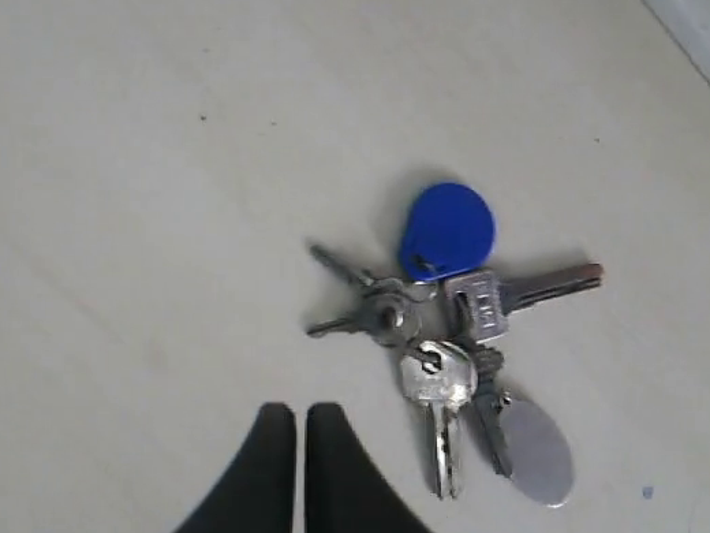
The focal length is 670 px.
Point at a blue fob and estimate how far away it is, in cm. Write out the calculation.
Position in the image: (447, 241)
Opposite edges: (437, 279), (463, 186)
Apparent size = √((463 - 437)² + (279 - 186)²) = 97 px
Actual size ≈ 3.4 cm
Distance from the camera = focal length × actual size / apparent size = 670 × 3.4 / 97 = 23.5 cm
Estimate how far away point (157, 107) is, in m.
0.220
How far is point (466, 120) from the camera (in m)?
0.239
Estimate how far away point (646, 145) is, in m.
0.250
